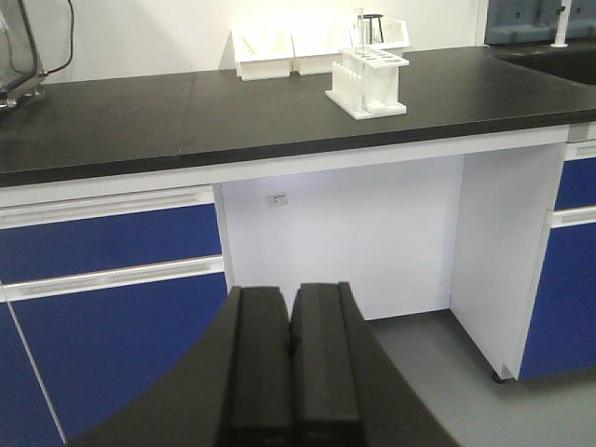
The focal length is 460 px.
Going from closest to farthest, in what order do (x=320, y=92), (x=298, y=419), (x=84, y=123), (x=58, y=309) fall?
(x=298, y=419), (x=58, y=309), (x=84, y=123), (x=320, y=92)

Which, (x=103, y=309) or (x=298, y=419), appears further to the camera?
(x=103, y=309)

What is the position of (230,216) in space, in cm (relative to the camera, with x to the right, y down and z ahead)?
(-15.4, 3.3, 123.1)

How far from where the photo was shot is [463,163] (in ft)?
4.124

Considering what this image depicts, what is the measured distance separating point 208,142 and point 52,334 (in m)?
0.478

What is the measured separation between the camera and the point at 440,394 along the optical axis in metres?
1.205

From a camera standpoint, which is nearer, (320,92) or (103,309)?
(103,309)

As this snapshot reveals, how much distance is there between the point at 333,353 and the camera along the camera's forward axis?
0.286 ft

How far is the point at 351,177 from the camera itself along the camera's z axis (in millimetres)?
1235

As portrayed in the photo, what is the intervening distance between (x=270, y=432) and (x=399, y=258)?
4.414 ft

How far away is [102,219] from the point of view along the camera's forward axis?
801 millimetres

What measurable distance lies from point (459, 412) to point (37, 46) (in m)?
1.502

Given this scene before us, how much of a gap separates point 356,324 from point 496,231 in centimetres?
115.6

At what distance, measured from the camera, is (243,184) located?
1.196 m

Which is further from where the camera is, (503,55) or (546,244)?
(503,55)

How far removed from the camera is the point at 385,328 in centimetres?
142.5

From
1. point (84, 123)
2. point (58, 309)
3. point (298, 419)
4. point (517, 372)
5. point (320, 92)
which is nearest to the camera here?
point (298, 419)

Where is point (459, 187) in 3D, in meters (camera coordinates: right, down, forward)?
(0.480, -0.047, 1.291)

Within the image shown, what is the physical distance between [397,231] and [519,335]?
400mm

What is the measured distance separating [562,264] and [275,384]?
42.73 inches

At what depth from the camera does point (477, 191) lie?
47.34 inches

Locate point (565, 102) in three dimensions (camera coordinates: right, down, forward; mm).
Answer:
(517, -189, 862)

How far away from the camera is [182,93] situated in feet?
3.755
